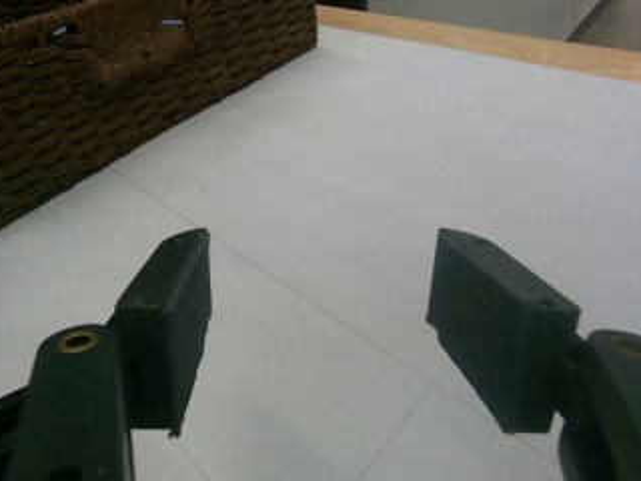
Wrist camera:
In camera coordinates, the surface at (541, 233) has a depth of 24.9 cm.
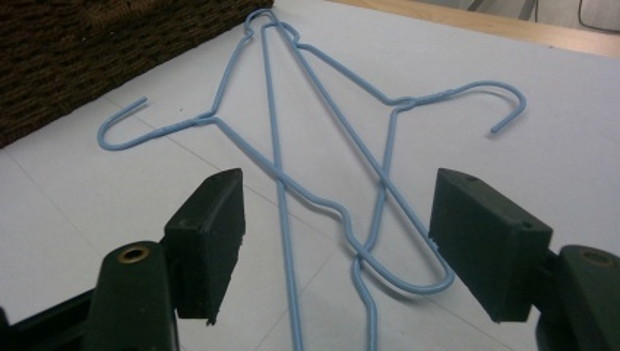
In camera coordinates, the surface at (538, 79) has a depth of 27.6 cm.
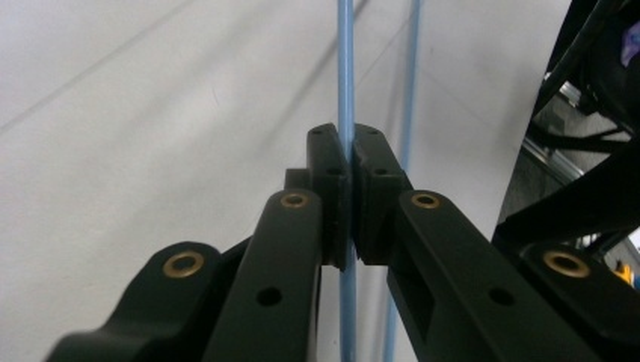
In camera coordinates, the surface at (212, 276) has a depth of 6.0 cm.
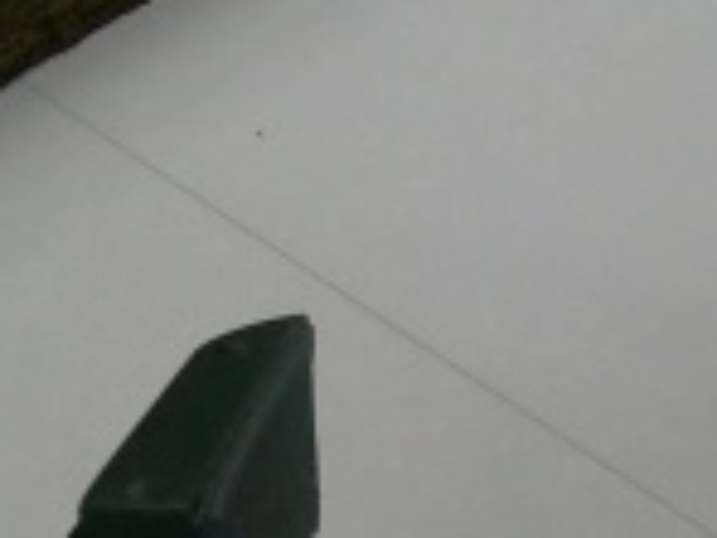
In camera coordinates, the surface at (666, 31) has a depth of 29.5 cm.
